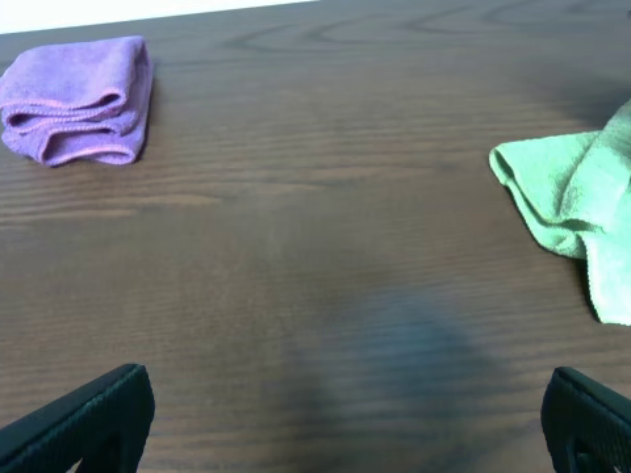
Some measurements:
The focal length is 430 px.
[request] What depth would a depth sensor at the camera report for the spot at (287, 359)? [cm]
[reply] Roughly 23.3 cm.
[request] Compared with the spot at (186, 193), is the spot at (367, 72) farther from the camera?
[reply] Yes
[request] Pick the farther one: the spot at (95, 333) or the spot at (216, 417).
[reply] Farther: the spot at (95, 333)
